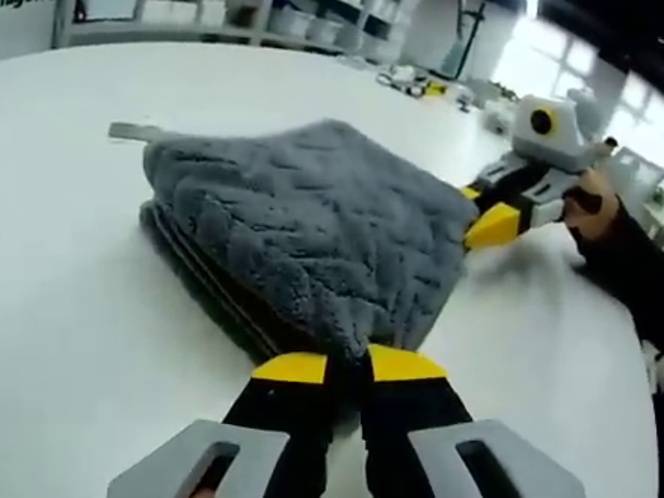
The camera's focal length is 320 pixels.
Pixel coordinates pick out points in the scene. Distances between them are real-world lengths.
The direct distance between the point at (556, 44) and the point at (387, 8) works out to 3.190 metres.
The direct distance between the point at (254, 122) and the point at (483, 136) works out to 0.736 metres.
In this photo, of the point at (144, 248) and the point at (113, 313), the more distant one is the point at (144, 248).
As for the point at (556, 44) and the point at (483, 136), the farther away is the point at (556, 44).
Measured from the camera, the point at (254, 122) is 0.364 metres away.
